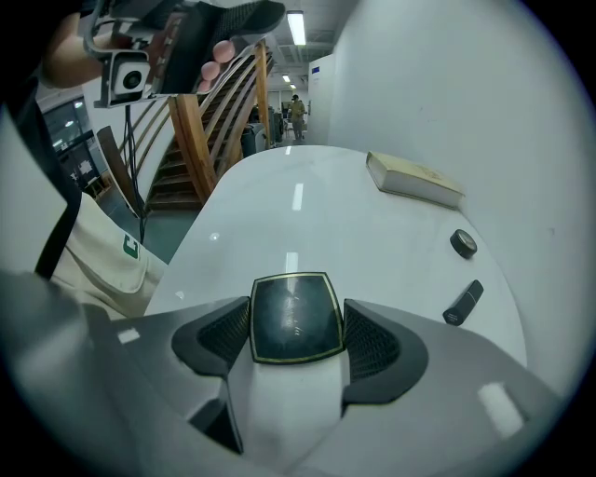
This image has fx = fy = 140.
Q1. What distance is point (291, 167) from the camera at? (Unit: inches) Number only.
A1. 13

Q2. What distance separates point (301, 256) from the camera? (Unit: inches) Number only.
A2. 6

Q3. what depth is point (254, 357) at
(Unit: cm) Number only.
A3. 8

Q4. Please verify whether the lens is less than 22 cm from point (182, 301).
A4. yes

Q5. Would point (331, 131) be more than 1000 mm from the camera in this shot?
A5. yes

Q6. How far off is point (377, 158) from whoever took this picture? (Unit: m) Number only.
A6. 0.28

